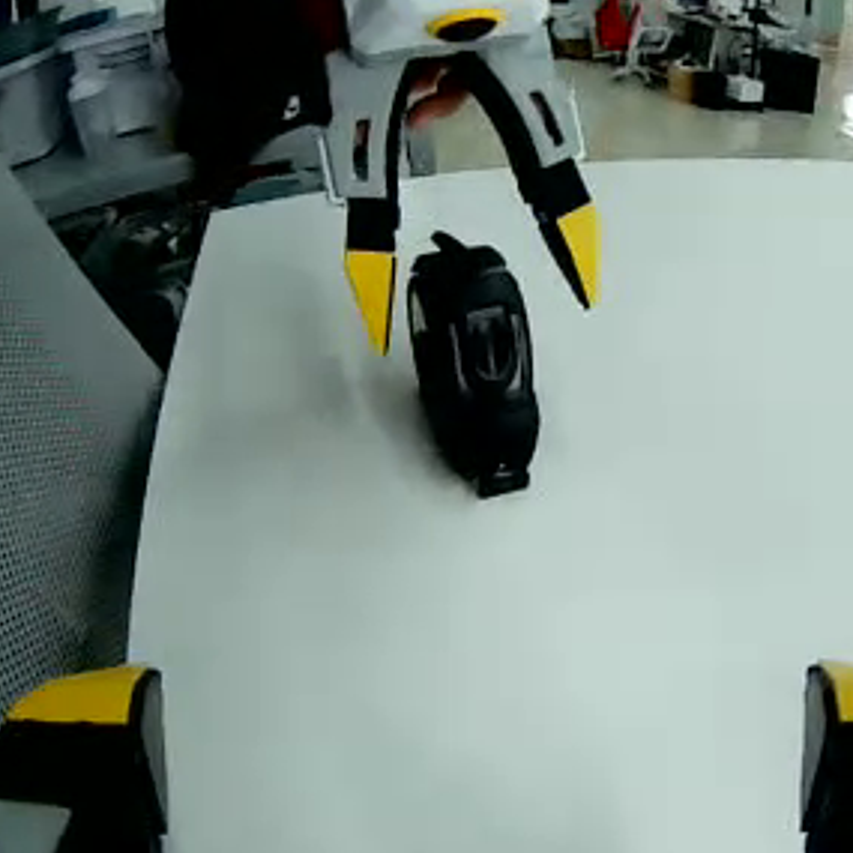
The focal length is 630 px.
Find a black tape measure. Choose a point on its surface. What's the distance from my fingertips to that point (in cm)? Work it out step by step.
Where the fingertips would meet: at (501, 669), depth ≈ 12.5 cm
Black tape measure: at (465, 297), depth ≈ 26.7 cm
Forward = object depth - fingertip depth = 26.7 - 12.5 = 14.2 cm
Right of the fingertips ≈ -1.1 cm
Down from the fingertips ≈ -9.7 cm
Total distance = sqrt(forward^2 + right^2 + down^2) = sqrt(14.2^2 + (-1.1)^2 + (-9.7)^2) = 17.2 cm
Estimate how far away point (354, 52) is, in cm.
22.4
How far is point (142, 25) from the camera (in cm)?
93.5
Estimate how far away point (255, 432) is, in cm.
31.3
